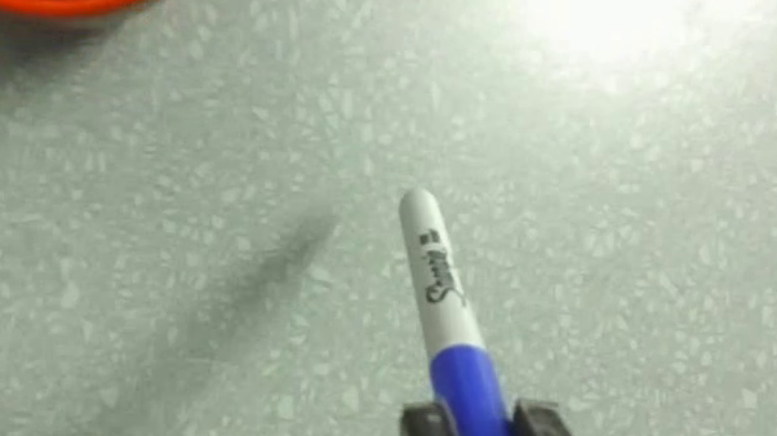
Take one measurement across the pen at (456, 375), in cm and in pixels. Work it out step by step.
True span ≈ 1.2 cm
Opposite edges: (432, 384), (491, 363)
Span in pixels = √((491 − 432)² + (384 − 363)²) = 63 px
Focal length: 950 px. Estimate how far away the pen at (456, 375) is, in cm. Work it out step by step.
Distance from the camera = focal length × true span ÷ span in pixels = 950 × 1.2 ÷ 63 = 18.1 cm
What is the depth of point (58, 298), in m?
0.284
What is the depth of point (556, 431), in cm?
15.6
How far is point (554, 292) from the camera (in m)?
0.311
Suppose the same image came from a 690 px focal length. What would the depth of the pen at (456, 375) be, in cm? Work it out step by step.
Distance from the camera = focal length × true span ÷ span in pixels = 690 × 1.2 ÷ 63 = 13.1 cm
